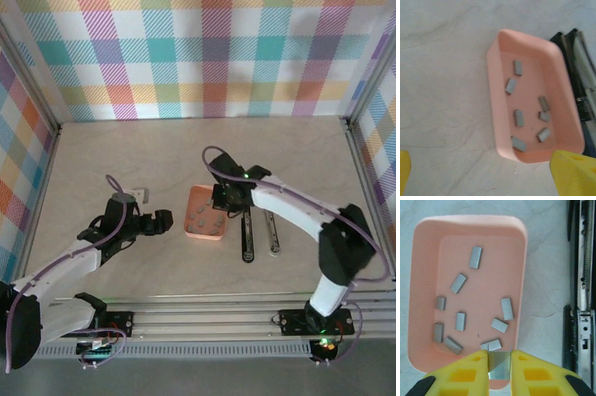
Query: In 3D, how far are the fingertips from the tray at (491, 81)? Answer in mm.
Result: approx. 149 millimeters
